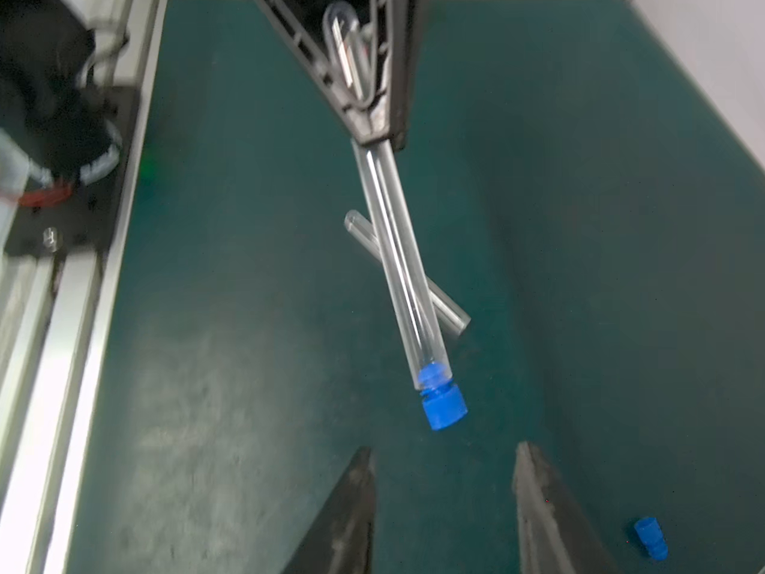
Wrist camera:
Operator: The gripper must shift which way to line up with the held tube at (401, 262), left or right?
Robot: left
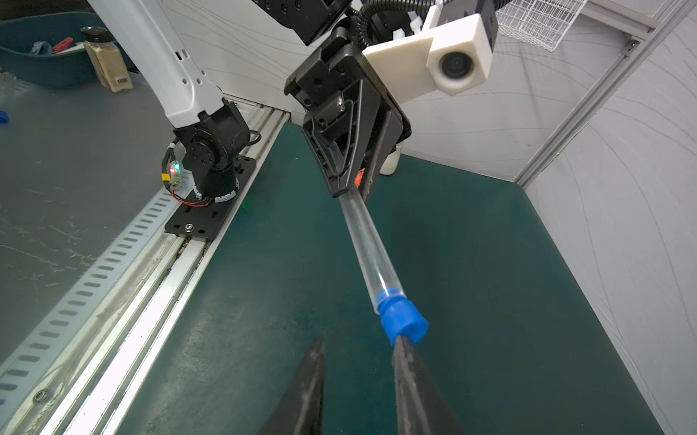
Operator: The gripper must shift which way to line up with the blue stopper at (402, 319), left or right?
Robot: right
